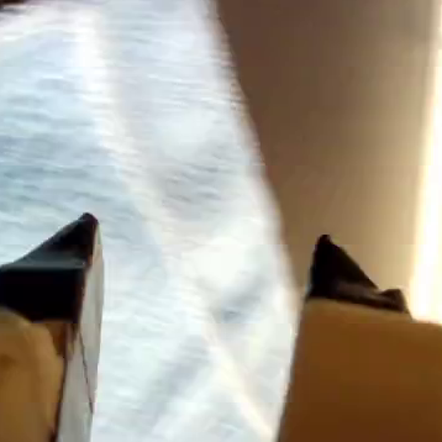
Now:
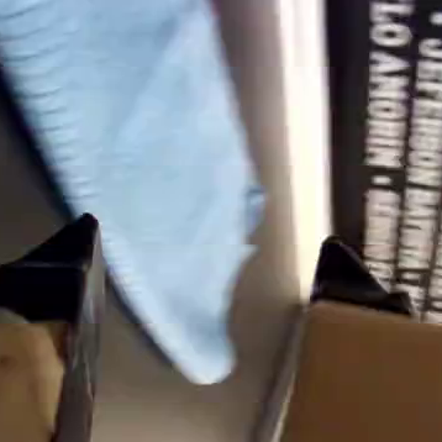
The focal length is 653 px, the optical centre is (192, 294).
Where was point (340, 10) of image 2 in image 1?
out of view
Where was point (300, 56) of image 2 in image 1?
[437, 239]
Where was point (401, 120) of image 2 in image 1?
out of view
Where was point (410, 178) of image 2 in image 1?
out of view
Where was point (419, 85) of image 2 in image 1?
out of view
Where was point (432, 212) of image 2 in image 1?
out of view
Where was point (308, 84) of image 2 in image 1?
out of view
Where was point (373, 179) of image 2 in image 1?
out of view
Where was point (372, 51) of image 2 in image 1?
out of view
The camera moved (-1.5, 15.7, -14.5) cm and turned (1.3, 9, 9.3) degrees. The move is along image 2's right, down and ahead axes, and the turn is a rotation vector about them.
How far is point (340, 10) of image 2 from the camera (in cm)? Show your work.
Match in image 1: out of view, so can't triangulate
Depth by eye ≈ 57.4 cm
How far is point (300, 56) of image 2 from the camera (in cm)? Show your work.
Match in image 1: (437, 239)
Lens distortion: small
Without the rotation = (437, 239) rotated by (-1.3, -9, -9.3) degrees = (315, 227)
Parallax in y = 227 - 56 = 171 px
Pixels from centre = 227 - 294 = -67 px
Depth = (focal length · move down - pixels from centre · move ahead) / parallax = (653 · 15.7 - (-67) · (-14.5)) / 171 = (10252.1 - 971.5) / 171 = 9280.6 / 171 = 54.3 cm
